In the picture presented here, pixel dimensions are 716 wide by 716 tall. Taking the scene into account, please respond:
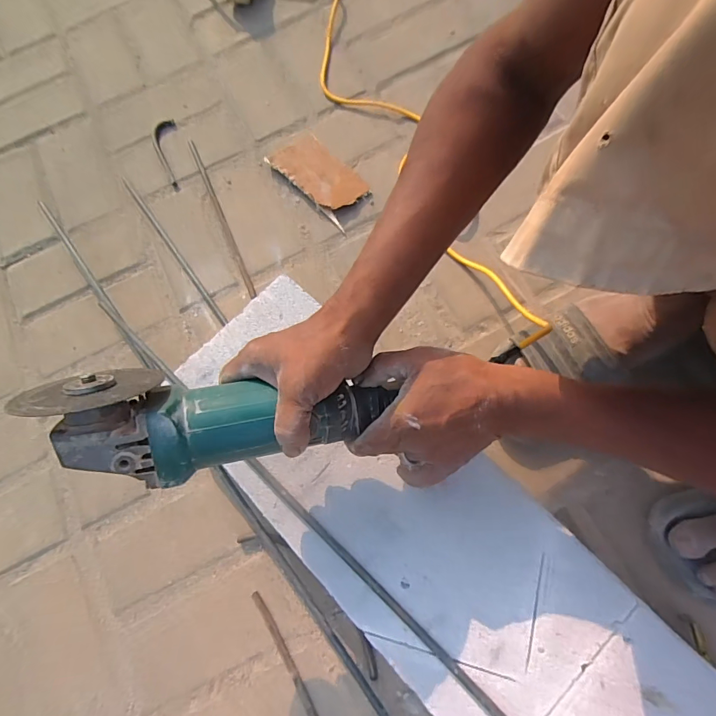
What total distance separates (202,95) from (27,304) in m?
0.419

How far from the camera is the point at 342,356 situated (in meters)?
0.302

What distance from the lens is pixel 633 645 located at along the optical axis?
0.371 meters

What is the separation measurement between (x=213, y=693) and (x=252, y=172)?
2.224ft

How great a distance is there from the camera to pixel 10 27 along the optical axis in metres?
0.751

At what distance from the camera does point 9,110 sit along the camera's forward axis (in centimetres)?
68.9

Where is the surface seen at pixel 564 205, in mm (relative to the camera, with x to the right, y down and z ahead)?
(79, -58, 160)

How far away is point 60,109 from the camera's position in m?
0.695

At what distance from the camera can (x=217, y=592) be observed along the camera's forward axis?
479mm

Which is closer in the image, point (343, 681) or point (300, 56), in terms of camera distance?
point (343, 681)

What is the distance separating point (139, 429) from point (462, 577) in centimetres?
31.9

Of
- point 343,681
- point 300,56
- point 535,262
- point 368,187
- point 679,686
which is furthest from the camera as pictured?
point 300,56

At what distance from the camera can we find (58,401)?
27.0cm

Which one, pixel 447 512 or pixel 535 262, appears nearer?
pixel 535 262

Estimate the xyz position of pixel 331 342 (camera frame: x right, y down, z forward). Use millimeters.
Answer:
(-19, -11, 300)

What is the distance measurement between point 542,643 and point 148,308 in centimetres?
59.9

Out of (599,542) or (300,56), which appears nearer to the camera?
(599,542)

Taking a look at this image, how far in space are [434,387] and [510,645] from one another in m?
0.257

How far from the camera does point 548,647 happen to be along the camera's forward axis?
0.377 m

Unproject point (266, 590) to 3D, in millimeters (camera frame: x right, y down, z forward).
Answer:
(-104, 264, 476)

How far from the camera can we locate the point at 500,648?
1.246 ft

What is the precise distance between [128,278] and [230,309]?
0.519ft

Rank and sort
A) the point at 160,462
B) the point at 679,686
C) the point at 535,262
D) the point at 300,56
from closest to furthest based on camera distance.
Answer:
the point at 535,262 < the point at 160,462 < the point at 679,686 < the point at 300,56
